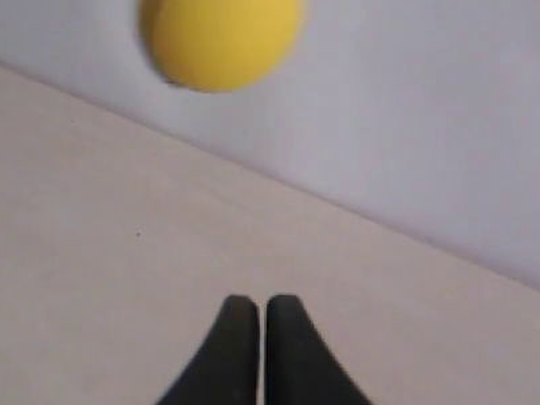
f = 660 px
| distance from camera to pixel <520, 216> | 49 centimeters |
| pixel <73, 232> z-depth | 51 centimeters |
| distance from camera to pixel <60, 353> | 41 centimeters |
| pixel <129, 310> distance from lens | 44 centimeters |
| camera-nearest of pixel <362, 358> and pixel <375, 54> | Pixel <362, 358> |
| depth of pixel <295, 118> | 56 centimeters |
